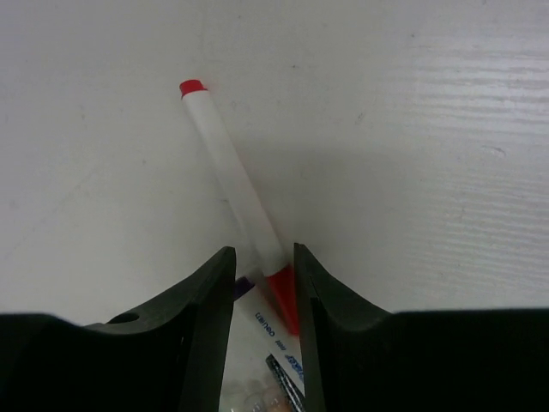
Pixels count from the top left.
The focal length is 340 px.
The straight-line distance between the surface at (78, 212) and the surface at (431, 61) is 19.0 cm.
Judging by eye, the surface at (214, 222) is 16.3 cm from the camera.
From where the picture was taken, the surface at (213, 288) is about 9.5 cm away.
The surface at (388, 62) has a depth from the camera of 12.8 cm.
In this image, the depth of the surface at (78, 212) is roughly 19.0 cm.
